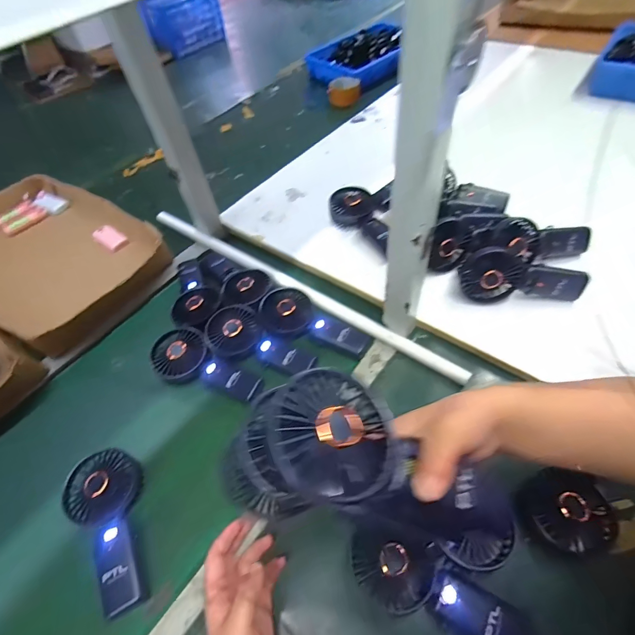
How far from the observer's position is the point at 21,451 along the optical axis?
56.0 centimetres

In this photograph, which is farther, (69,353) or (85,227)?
(85,227)

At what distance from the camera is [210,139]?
100.1 centimetres

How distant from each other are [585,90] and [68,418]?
129.9 cm

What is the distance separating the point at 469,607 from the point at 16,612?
0.573 metres

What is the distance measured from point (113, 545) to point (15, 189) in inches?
33.54

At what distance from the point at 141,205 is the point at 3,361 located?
434 mm

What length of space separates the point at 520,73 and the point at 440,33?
104.4 cm

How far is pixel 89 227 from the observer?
0.792 m

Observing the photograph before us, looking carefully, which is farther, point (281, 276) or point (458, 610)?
point (281, 276)

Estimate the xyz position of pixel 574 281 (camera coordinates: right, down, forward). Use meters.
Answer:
(0.370, -0.052, 0.530)

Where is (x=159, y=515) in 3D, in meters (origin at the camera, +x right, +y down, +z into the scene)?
(-0.200, 0.250, 0.466)

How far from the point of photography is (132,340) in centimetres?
64.1

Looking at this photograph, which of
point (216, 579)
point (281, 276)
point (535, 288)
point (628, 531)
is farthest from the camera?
point (281, 276)

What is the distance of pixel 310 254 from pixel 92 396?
441 millimetres

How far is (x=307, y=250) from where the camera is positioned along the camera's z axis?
2.198 feet

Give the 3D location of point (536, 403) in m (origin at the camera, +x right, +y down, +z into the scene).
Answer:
(0.178, 0.070, 0.300)

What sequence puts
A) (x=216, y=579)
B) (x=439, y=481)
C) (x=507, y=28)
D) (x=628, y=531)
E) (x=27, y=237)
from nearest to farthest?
(x=439, y=481) → (x=216, y=579) → (x=628, y=531) → (x=27, y=237) → (x=507, y=28)

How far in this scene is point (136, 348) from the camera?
25.37 inches

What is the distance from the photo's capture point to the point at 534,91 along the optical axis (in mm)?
1023

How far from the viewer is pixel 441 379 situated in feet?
1.692

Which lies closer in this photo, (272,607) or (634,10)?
(272,607)

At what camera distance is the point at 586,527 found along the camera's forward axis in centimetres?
39.8
